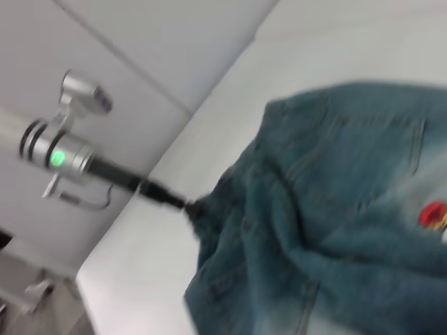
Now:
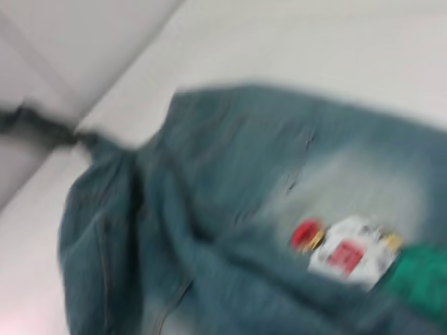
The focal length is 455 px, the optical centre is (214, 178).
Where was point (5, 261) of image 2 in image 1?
[147, 227]
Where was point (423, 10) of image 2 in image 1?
out of view
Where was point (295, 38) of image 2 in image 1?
out of view
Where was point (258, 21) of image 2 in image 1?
out of view
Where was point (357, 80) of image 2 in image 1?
out of view
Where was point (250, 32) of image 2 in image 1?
out of view
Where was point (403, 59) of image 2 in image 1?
out of view
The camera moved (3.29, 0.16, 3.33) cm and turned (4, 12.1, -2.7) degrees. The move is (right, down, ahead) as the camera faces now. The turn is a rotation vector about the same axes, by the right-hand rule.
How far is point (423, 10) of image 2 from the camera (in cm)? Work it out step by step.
Match in image 1: out of view, so can't triangulate
Estimated depth ≈ 43.9 cm
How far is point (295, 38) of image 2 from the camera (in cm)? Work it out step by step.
Match in image 1: out of view, so can't triangulate
Estimated depth ≈ 55.8 cm
